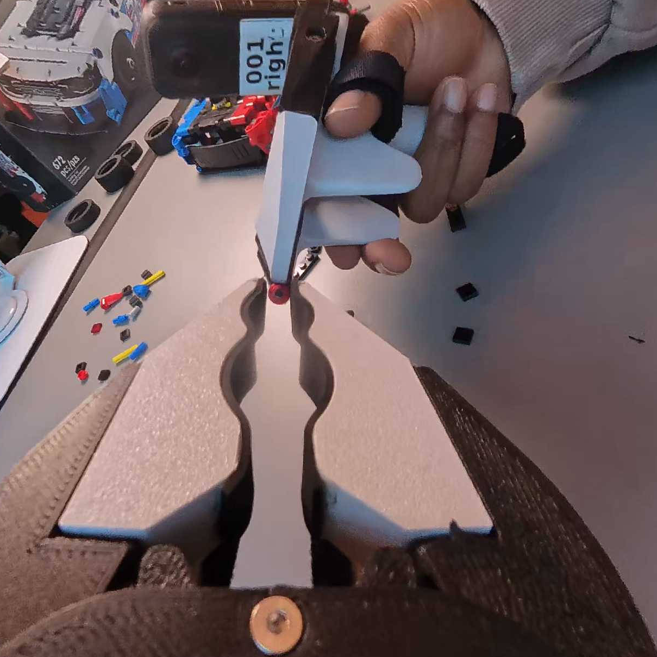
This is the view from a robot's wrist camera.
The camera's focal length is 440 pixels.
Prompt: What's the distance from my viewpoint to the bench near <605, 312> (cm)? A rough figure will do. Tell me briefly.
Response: That's 21 centimeters.

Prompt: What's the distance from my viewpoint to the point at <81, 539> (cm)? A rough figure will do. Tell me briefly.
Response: That's 6 centimeters.

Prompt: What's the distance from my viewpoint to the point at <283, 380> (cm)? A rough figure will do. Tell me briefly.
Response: That's 25 centimeters.

